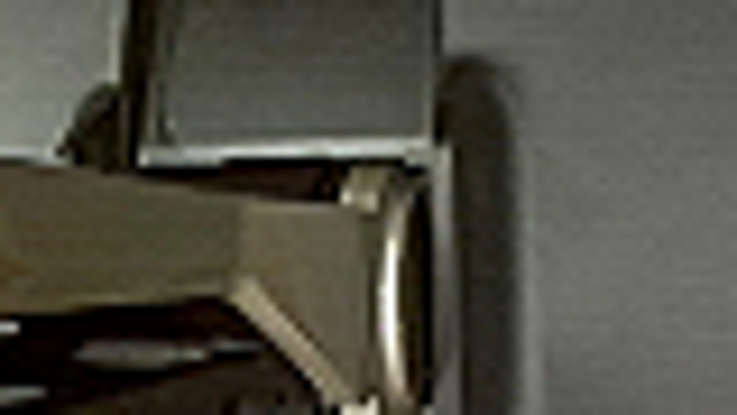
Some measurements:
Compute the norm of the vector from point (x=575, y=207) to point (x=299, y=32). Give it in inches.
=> ~7.3 in
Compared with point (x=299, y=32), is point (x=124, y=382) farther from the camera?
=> No
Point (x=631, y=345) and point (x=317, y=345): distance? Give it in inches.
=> ~6.2 in
